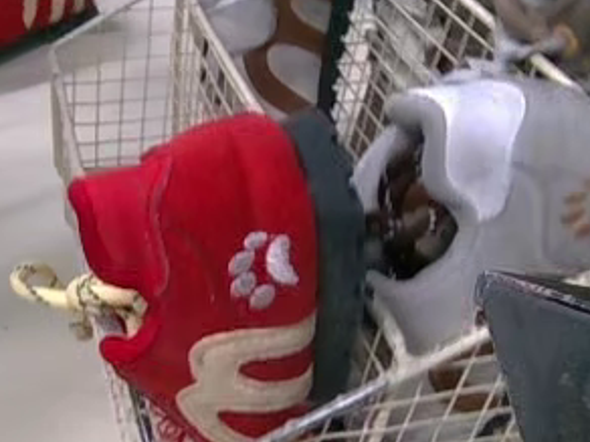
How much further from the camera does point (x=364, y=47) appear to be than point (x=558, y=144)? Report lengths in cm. 15.2 cm.
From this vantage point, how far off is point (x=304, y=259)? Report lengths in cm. 18.1 cm.
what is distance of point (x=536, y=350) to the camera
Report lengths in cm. 9.3 cm.
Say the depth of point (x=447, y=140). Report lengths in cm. 20.7 cm.
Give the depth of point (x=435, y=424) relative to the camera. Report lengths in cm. 23.9 cm.
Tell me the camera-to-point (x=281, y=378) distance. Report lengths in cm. 19.8 cm.
